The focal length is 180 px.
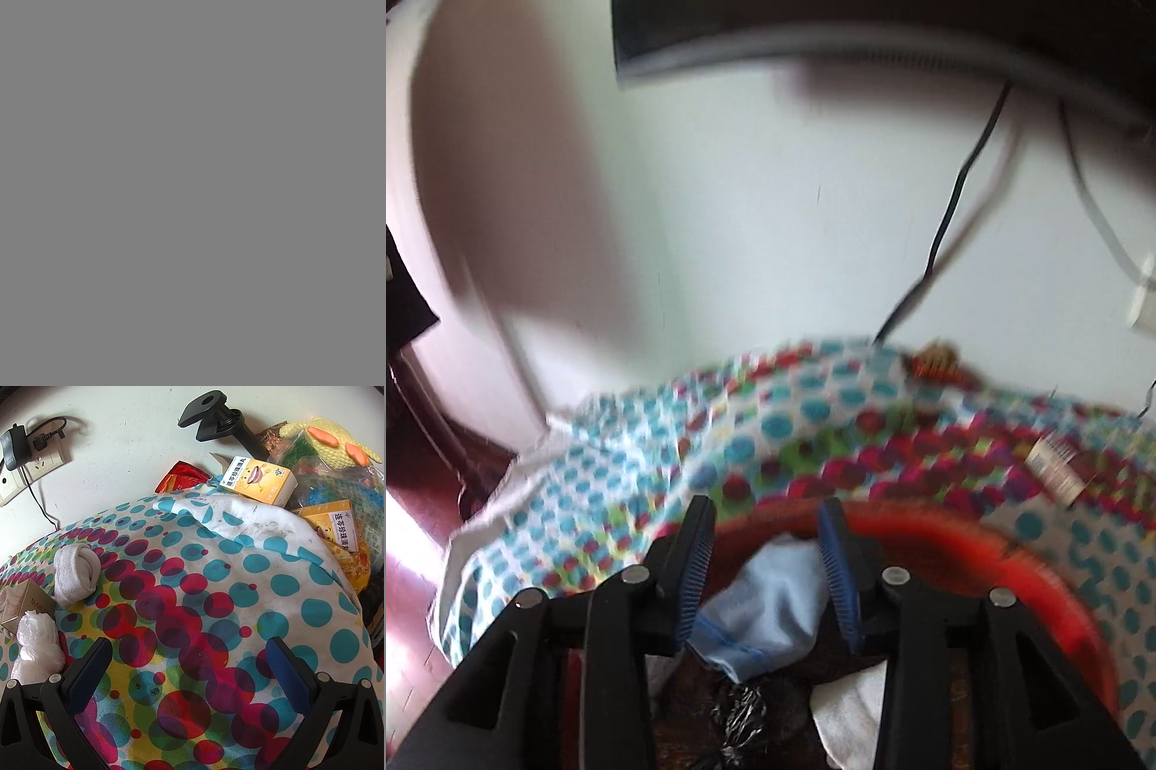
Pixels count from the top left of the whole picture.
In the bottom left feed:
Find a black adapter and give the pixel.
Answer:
[13,449]

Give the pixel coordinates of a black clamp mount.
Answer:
(213, 419)

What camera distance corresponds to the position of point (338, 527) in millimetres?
140

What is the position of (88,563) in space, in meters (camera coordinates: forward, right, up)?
(0.152, -0.097, 0.015)

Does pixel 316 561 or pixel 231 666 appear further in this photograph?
pixel 316 561

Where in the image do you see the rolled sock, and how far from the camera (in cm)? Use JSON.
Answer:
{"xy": [77, 572], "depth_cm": 13.2}

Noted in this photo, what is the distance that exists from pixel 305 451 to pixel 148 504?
26.5 cm

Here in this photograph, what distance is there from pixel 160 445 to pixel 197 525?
167 millimetres

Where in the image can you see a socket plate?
(47,460)

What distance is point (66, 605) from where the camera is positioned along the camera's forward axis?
0.139 metres

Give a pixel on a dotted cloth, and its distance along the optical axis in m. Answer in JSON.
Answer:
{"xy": [189, 592], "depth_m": 0.149}

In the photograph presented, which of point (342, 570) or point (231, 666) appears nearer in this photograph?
point (231, 666)

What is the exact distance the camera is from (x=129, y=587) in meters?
0.162

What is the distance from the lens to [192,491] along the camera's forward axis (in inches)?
11.16

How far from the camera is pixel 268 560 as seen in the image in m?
0.159

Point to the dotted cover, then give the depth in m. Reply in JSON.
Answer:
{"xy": [219, 578], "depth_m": 0.156}

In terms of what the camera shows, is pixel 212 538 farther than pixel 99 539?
No

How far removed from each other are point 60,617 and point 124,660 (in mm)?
90

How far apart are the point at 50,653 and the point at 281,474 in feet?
0.898

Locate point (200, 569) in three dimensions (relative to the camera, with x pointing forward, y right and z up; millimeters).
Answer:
(166, 8, 8)

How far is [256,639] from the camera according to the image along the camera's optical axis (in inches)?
4.59

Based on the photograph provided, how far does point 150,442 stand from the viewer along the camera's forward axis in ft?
0.748

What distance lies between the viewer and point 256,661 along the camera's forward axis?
0.349 feet
